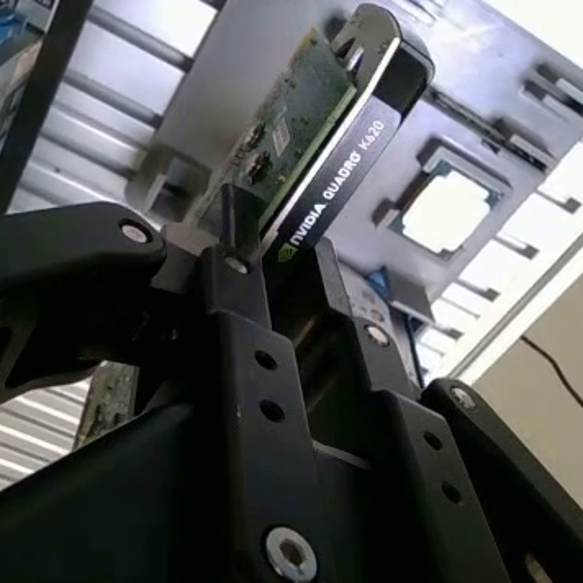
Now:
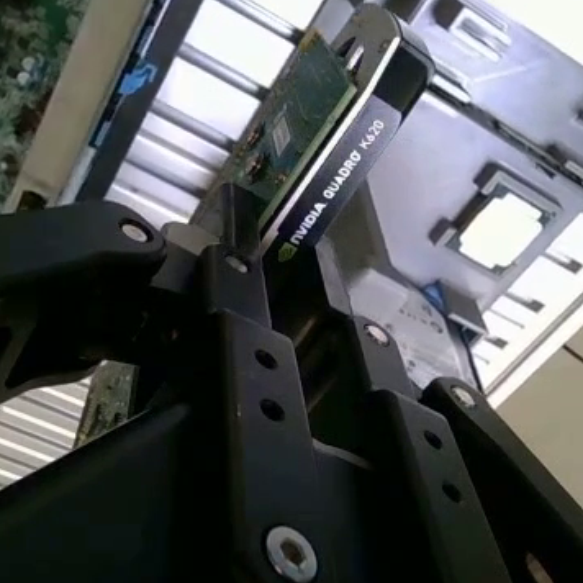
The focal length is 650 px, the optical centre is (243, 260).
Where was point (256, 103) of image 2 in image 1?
[179, 75]
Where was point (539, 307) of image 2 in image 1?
[494, 295]
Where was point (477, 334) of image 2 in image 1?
[423, 324]
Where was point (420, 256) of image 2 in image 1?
[363, 240]
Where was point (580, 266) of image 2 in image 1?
[535, 251]
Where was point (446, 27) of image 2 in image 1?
out of view
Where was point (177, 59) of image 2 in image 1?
[88, 23]
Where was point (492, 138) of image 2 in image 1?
[433, 111]
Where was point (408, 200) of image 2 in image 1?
hidden
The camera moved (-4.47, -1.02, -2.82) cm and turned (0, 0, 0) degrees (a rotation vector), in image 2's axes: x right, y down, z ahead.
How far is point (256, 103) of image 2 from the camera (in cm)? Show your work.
Same point in image 1: (179, 75)
Lens distortion: small
Without the rotation = (179, 75) rotated by (0, 0, 0) degrees = (179, 75)
Parallax in x = 179 - 256 = -77 px
Pixels from centre = 179 - 243 = -64 px
Depth = (focal length · move right - pixels from centre · move ahead) / parallax = (650 · (-4.47) - (-64) · (-2.82)) / (-77) = (-2905.5 - 180.48) / (-77) = -3085.98 / (-77) = 40.1 cm
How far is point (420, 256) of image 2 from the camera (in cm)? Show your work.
Same point in image 1: (363, 240)
Lens distortion: small
Without the rotation = (363, 240) rotated by (0, 0, 0) degrees = (363, 240)
Parallax in x = 363 - 420 = -57 px
Pixels from centre = 363 - 243 = 120 px
Depth = (focal length · move right - pixels from centre · move ahead) / parallax = (650 · (-4.47) - 120 · (-2.82)) / (-57) = (-2905.5 - (-338.4)) / (-57) = -2567.1 / (-57) = 45.0 cm
